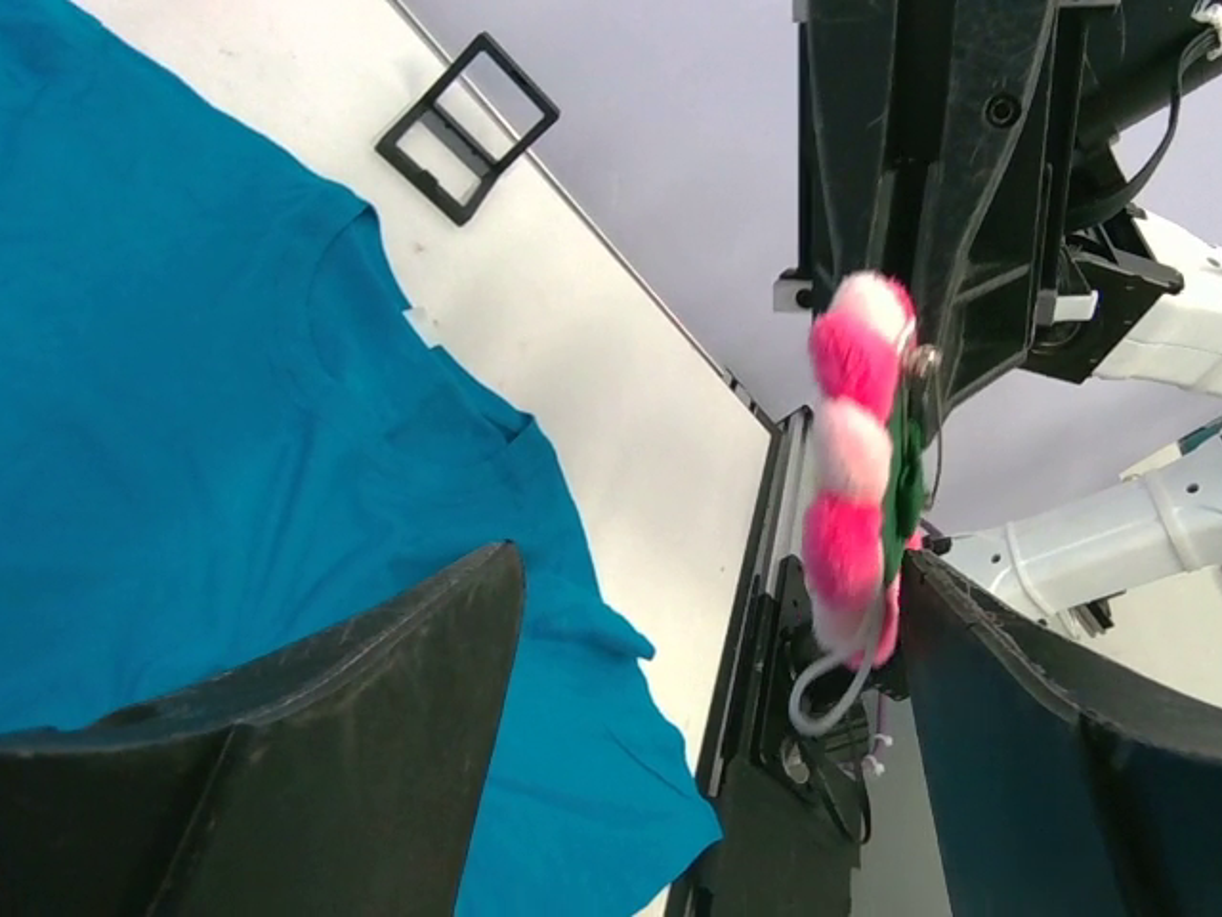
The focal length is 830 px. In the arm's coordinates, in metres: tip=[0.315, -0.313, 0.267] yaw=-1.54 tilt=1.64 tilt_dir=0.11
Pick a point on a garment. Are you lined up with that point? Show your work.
Garment: pixel (220, 463)
Where the gripper would land if lowered vertically: (707, 562)
Gap right in the image ≈ -0.044 m
Gap up in the image ≈ 0.151 m
Image right, in the arm's axes = (cos(yaw), sin(yaw)) = (cos(-1.54), sin(-1.54)) = (0.031, -1.000)
Image up, in the arm's axes = (-sin(yaw), cos(yaw)) = (1.000, 0.031)
Move = gap right × image right + gap up × image up = -0.044 × (0.031, -1.000) + 0.151 × (1.000, 0.031) = (0.150, 0.049) m
New position = tip + move = (0.315, -0.313) + (0.150, 0.049) = (0.465, -0.264) m
Length of the move = √(0.150² + 0.049²) = 0.158 m
Lined up (within 0.02 m)? 0.158 ≥ 0.02, so no
